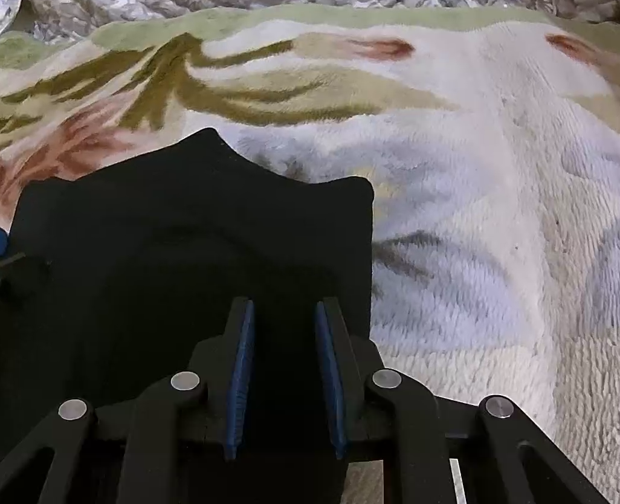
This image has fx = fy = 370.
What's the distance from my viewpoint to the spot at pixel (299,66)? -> 9.7 inches
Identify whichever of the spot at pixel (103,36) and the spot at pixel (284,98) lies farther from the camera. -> the spot at pixel (103,36)
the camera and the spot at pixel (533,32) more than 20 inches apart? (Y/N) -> N
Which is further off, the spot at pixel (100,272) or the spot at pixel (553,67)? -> the spot at pixel (553,67)
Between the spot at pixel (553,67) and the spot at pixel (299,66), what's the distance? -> 7.6 inches
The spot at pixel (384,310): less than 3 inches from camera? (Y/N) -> N
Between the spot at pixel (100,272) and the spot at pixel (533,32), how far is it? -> 13.9 inches
